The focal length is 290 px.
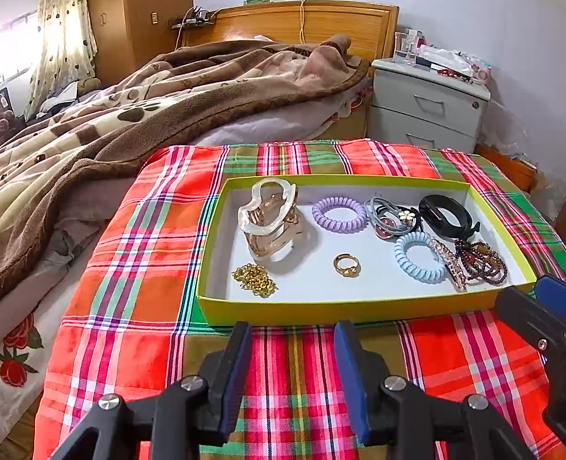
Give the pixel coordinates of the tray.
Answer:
(342,307)

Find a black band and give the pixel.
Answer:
(446,214)

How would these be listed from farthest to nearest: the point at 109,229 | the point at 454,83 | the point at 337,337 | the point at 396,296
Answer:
1. the point at 454,83
2. the point at 109,229
3. the point at 396,296
4. the point at 337,337

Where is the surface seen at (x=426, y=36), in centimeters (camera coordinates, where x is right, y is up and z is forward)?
(64.1, 90.8, 96.1)

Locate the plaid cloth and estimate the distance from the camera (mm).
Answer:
(120,307), 201 mm

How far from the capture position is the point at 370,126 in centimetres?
93.8

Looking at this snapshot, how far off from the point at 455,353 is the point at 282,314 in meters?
0.131

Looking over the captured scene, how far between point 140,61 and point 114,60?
33.0 cm

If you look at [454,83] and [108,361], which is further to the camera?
[454,83]

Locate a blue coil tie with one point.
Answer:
(418, 257)

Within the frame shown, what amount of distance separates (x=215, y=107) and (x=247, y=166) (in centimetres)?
30.4

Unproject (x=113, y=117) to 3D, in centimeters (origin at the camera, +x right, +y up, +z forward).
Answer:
(-49.2, 33.8, 68.0)

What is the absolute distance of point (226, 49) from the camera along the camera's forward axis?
117.9 cm

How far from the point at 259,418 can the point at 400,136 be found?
966mm

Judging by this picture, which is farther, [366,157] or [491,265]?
[366,157]

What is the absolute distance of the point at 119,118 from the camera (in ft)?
2.222

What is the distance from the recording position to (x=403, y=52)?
0.762m

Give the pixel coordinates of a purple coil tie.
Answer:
[339, 213]

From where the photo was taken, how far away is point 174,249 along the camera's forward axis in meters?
0.253

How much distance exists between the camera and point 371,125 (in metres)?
0.934

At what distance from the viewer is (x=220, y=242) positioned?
9.51 inches

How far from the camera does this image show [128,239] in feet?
0.859

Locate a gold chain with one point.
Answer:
(254, 278)
